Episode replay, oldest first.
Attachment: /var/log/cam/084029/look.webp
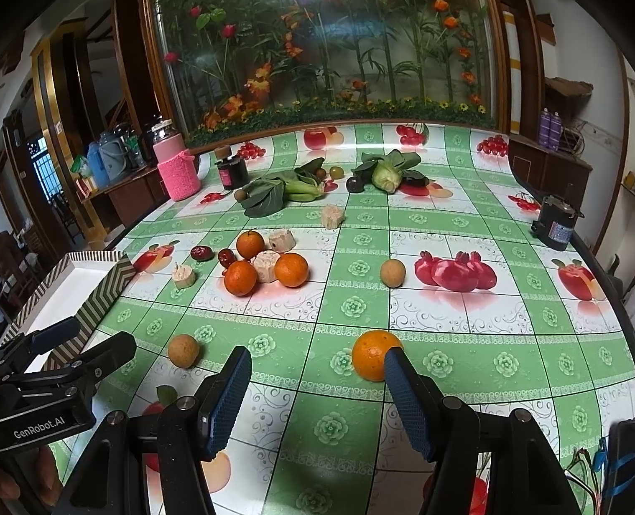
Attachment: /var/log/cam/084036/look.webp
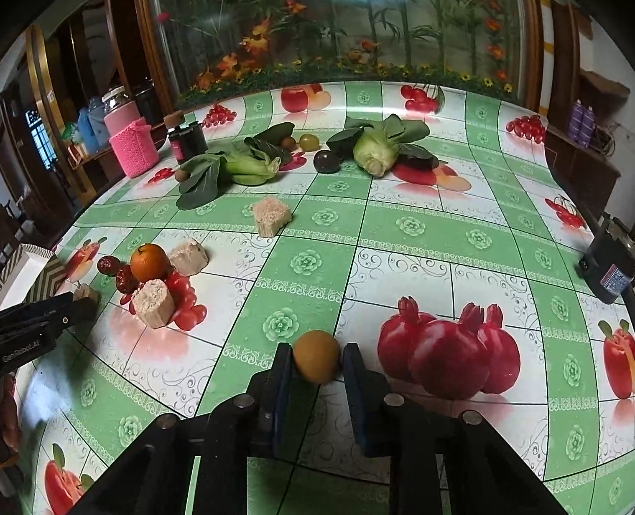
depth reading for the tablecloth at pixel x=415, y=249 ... 17.4 centimetres
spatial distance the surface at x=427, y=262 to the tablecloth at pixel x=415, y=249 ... 1.4 centimetres
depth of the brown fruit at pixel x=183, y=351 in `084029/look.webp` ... 16.9 centimetres
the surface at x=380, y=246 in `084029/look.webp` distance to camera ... 27.3 centimetres
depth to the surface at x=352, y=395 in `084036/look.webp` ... 8.5 centimetres
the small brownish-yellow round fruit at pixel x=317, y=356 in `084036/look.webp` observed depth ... 10.7 centimetres
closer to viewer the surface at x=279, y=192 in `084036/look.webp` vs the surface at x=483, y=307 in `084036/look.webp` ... The surface at x=483, y=307 in `084036/look.webp`
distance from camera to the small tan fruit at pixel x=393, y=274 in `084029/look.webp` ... 21.3 centimetres
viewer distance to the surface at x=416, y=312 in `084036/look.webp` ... 13.9 centimetres
